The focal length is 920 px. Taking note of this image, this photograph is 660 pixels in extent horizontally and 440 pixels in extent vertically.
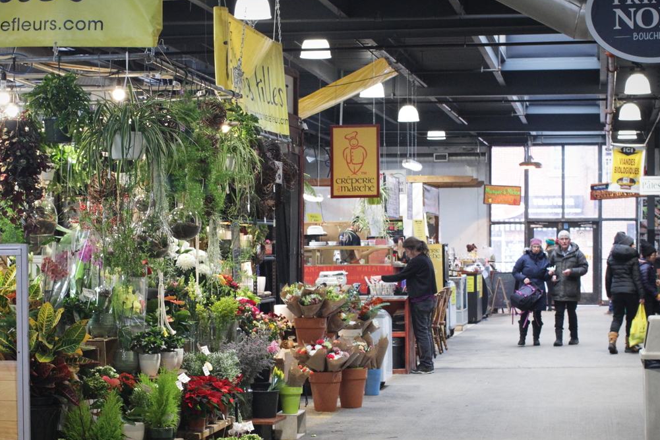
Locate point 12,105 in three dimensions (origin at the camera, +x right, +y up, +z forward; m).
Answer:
(-1.90, 0.69, 5.45)

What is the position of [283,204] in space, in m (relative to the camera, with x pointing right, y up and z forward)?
(-0.42, 0.14, 8.32)

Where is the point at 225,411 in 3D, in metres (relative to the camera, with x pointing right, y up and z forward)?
(-0.66, -1.21, 5.75)

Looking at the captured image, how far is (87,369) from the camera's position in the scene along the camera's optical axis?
4918 millimetres

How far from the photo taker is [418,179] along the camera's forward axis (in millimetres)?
22424

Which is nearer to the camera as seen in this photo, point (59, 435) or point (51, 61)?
point (59, 435)

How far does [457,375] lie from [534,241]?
411 centimetres

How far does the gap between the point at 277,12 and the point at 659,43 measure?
3154mm

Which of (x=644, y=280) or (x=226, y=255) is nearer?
(x=226, y=255)

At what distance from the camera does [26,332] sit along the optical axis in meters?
3.75

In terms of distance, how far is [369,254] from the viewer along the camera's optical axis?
14.0 m

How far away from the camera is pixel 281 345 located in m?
7.96

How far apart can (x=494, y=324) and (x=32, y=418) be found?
15.5 m

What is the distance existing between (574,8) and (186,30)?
509cm

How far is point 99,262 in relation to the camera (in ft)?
17.1

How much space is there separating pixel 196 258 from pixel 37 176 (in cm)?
166

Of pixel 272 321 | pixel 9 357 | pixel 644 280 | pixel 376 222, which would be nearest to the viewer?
pixel 9 357

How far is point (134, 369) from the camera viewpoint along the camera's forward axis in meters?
5.43

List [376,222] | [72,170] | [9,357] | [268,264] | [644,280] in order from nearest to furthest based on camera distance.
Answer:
1. [9,357]
2. [72,170]
3. [268,264]
4. [644,280]
5. [376,222]

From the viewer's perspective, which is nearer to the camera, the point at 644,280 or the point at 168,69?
the point at 168,69

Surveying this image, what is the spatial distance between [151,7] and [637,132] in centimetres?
841

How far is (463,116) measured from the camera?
21013 millimetres

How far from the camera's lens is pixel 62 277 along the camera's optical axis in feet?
15.9
